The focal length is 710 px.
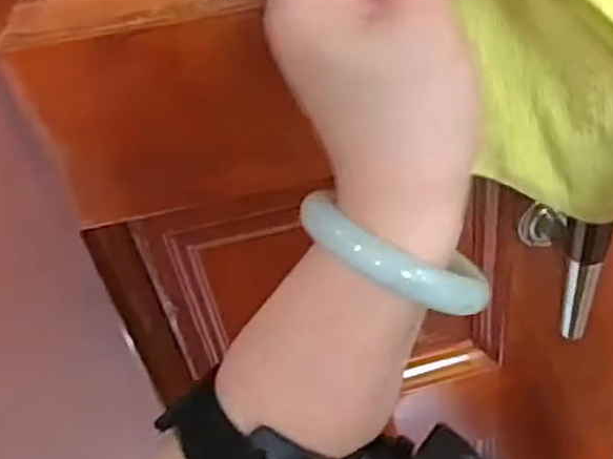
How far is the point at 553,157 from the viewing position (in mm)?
306

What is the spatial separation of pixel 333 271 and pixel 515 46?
13.6cm

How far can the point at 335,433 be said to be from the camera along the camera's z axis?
0.779 ft

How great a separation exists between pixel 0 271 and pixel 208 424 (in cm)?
14.7

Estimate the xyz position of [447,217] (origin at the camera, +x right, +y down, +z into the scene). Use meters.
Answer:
(0.044, -0.004, 0.221)

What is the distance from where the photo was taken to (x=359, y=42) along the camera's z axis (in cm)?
20.3

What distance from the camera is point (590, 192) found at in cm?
30.2

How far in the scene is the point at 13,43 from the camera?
0.282 meters

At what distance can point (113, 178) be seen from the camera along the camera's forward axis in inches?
13.54

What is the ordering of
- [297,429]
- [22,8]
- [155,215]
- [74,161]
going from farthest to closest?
[155,215]
[74,161]
[22,8]
[297,429]

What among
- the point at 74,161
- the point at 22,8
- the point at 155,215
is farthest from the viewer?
the point at 155,215

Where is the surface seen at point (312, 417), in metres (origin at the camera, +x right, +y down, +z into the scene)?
(0.003, 0.059, 0.235)

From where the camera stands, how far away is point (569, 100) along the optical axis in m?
0.286

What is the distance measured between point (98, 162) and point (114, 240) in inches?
1.84

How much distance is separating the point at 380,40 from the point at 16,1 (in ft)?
0.507

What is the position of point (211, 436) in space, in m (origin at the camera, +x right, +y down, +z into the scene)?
(-0.030, 0.067, 0.248)

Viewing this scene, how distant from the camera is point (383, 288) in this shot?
221 millimetres

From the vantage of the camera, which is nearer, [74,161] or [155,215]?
[74,161]

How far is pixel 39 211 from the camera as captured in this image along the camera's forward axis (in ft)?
1.094

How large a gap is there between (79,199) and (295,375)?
0.518ft

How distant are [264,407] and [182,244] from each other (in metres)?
0.159
